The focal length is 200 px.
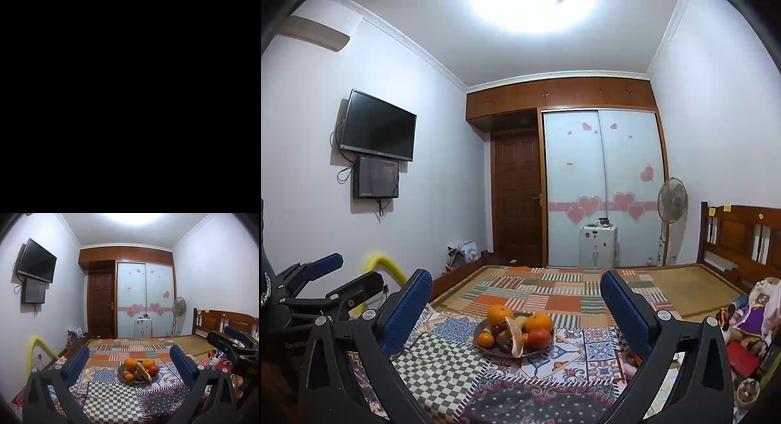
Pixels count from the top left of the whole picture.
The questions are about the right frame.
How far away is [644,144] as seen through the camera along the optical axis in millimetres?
1918

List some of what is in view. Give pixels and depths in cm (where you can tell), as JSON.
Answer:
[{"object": "fan", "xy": [672, 201], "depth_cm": 142.7}, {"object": "soft toy", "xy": [748, 313]}, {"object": "red apple", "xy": [539, 337], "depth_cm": 36.2}]

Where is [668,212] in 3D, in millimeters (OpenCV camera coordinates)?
(1413, -35, 1454)

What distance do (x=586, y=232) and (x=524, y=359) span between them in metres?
1.673

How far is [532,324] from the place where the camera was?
420 mm

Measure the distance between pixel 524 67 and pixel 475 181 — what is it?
1.725 m

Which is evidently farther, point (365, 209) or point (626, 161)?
point (626, 161)

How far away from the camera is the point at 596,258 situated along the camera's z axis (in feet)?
6.003

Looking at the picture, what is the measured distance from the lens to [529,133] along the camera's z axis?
293.9cm

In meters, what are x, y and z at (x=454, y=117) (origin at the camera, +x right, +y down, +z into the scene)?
(-0.770, -1.262, 2.266)

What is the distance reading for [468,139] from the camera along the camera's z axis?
8.650ft

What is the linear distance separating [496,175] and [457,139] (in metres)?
0.948

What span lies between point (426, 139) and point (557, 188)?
1.549 meters

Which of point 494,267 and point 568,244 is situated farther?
point 568,244

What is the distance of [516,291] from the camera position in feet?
3.747

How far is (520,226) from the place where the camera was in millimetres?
3062

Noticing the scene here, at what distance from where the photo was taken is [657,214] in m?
1.919

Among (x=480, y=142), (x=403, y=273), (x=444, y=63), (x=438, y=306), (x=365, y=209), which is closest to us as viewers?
(x=438, y=306)
